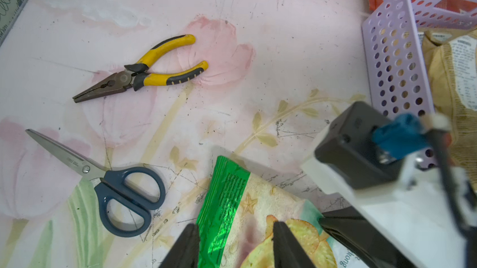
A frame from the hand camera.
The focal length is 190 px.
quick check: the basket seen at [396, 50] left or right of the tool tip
My answer: right.
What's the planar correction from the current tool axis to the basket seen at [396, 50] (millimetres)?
It's 219 mm right and 58 mm up in the gripper's frame.
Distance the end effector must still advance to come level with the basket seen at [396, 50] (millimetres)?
212 mm in the pointing direction.
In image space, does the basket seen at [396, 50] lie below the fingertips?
No.
